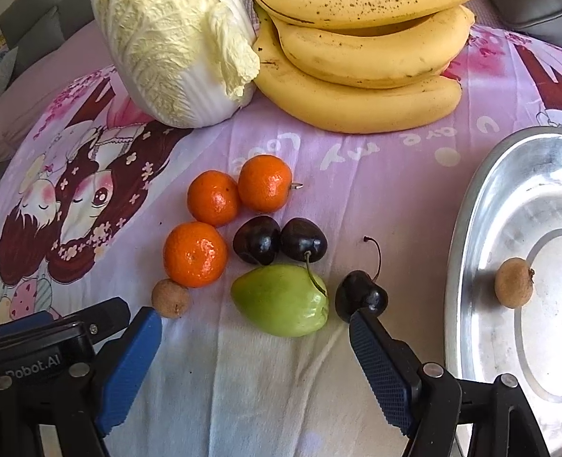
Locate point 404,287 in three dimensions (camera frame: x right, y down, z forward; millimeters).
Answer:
(70, 33, 152)

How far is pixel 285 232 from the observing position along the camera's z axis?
0.543 feet

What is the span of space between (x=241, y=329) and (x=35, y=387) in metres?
0.123

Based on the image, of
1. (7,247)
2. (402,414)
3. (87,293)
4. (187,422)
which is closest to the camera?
(402,414)

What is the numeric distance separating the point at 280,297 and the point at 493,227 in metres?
0.135

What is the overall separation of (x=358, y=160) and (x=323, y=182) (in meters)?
0.030

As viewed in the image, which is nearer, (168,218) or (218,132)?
(168,218)

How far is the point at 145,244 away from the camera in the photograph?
0.685 feet

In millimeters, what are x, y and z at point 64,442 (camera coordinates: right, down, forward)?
(-45, 47, 37)

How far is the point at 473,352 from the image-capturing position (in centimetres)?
12.3

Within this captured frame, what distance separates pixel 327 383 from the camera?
14.1 centimetres

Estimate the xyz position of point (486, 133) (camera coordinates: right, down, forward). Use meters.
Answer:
(0.160, -0.072, 0.175)

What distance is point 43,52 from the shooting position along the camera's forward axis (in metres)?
0.939

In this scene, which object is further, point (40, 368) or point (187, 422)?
point (187, 422)

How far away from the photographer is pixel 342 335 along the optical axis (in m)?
0.151

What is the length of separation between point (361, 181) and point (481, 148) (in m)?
0.099

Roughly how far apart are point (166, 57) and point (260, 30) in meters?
0.082

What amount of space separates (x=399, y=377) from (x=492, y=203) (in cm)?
12.8

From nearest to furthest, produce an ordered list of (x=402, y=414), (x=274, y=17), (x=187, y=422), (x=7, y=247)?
1. (x=402, y=414)
2. (x=187, y=422)
3. (x=274, y=17)
4. (x=7, y=247)

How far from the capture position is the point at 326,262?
0.171 meters

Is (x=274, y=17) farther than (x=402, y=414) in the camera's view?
Yes

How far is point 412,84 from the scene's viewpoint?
0.594 ft

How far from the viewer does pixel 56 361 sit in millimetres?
78
